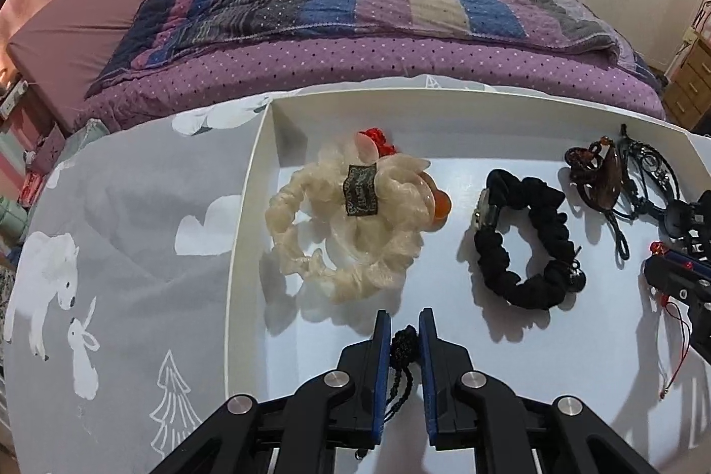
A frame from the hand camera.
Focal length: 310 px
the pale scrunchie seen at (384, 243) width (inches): 2.6
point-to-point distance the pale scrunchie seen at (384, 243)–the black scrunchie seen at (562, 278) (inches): 3.4
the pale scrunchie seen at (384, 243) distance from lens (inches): 5.3
